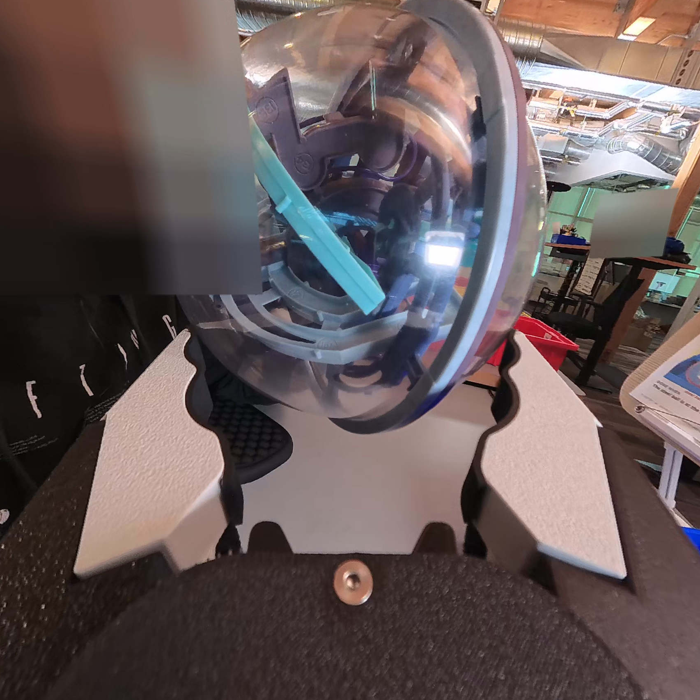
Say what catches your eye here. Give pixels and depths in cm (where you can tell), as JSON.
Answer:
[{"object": "maze ball", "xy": [387, 195], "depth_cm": 9.7}, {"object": "red bin", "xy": [545, 340]}, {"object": "instruction sheet", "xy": [694, 382], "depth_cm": 41.0}]

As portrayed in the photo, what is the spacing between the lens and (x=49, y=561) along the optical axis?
56mm

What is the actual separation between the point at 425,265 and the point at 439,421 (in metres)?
0.585

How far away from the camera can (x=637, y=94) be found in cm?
299.8

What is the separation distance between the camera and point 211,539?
6.9 centimetres

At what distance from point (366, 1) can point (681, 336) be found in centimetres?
455.0

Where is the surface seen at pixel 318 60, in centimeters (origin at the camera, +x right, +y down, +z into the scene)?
(-1.0, -9.0, 10.3)

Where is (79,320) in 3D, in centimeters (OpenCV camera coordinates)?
(-26.6, -2.9, 33.2)

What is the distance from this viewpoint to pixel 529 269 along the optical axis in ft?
0.339

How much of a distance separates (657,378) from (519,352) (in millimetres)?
506

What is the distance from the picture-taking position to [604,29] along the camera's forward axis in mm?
3100

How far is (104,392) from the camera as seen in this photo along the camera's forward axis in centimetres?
35.2

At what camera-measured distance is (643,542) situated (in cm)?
5.7

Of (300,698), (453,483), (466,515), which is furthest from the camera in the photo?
(453,483)

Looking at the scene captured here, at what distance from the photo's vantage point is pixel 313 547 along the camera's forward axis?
346 millimetres

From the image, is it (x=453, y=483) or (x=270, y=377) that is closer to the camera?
(x=270, y=377)

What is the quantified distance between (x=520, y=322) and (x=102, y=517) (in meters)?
1.174

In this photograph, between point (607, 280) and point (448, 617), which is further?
point (607, 280)
